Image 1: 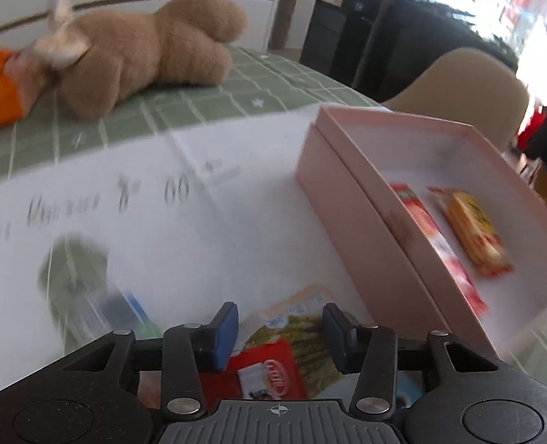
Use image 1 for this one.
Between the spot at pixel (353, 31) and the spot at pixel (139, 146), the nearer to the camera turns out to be the spot at pixel (139, 146).
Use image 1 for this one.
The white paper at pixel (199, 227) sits 207 mm from the camera.
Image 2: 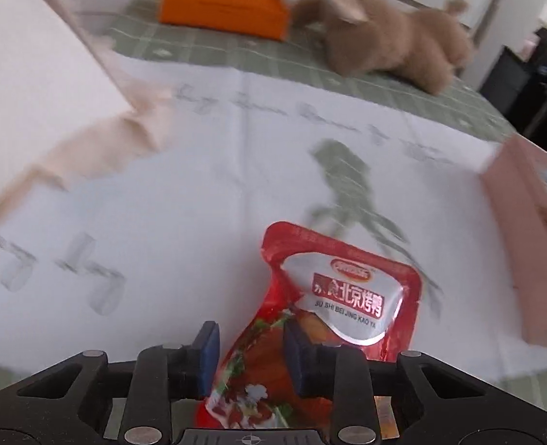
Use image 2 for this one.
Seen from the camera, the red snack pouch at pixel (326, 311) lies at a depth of 165 mm.
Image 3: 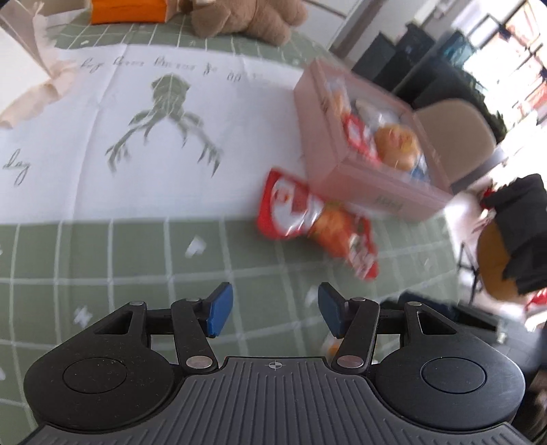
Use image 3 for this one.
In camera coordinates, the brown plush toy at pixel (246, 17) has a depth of 332 mm.
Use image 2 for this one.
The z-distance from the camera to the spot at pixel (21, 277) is 153 mm.
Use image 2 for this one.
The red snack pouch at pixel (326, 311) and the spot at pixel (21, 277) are 156 mm apart.
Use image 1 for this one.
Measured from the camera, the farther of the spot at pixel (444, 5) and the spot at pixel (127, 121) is the spot at pixel (444, 5).
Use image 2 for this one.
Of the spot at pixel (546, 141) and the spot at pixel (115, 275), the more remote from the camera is the spot at pixel (546, 141).
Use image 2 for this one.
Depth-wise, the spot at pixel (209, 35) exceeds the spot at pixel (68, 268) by 214 mm.
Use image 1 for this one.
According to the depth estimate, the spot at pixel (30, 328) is 133 mm from the camera.
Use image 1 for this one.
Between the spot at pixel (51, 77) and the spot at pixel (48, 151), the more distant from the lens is the spot at pixel (51, 77).
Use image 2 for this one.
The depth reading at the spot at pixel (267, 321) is 150 mm.
